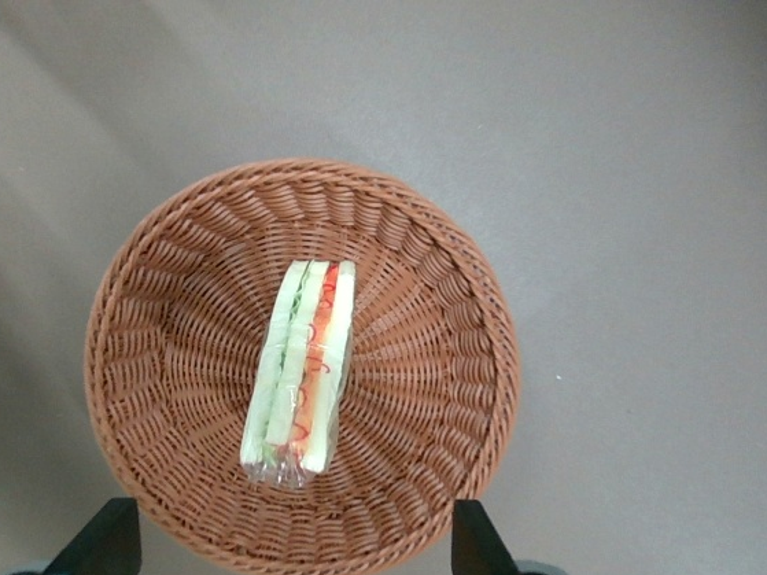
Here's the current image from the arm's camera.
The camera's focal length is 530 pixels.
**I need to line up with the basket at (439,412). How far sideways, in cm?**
right by 8.8

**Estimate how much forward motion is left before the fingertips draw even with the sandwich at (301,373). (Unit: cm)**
15.1

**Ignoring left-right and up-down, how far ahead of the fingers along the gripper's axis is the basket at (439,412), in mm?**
231

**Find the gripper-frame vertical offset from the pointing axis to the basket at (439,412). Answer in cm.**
down by 4.3

